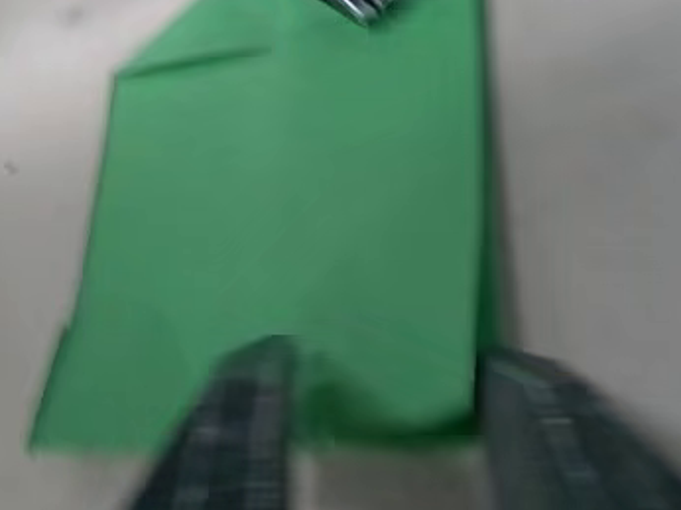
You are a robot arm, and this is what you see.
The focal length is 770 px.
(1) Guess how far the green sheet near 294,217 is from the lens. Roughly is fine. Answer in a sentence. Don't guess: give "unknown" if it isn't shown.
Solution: Along the camera's viewing axis, the green sheet near 294,217 is 12 centimeters out.
